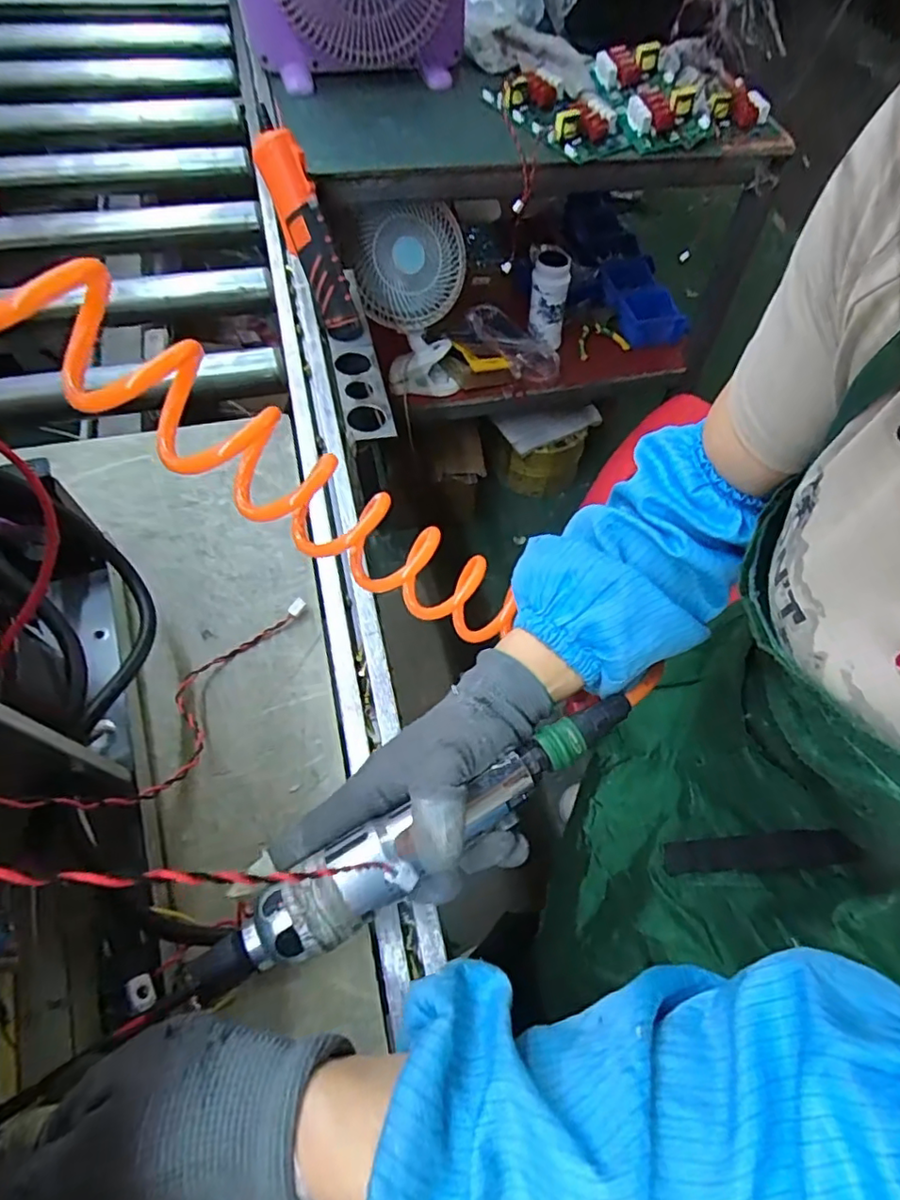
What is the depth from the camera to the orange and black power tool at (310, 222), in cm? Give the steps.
Opposite edges: (267, 130), (350, 339)
Actual span parallel to the image plane ≈ 24.3 cm
Span in pixels = sqrt((350 - 267)^2 + (339 - 130)^2) = 225 px
Focal length ≈ 580 px
Distance = focal length * actual span / span in pixels = 580 * 24.3 / 225 = 62.6 cm
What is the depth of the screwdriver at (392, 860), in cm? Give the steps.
Opposite edges: (190, 996), (635, 687)
Actual span parallel to the image plane ≈ 27.6 cm
Span in pixels = sqrt((635 - 190)^2 + (996 - 687)^2) = 542 px
Distance = focal length * actual span / span in pixels = 580 * 27.6 / 542 = 29.5 cm
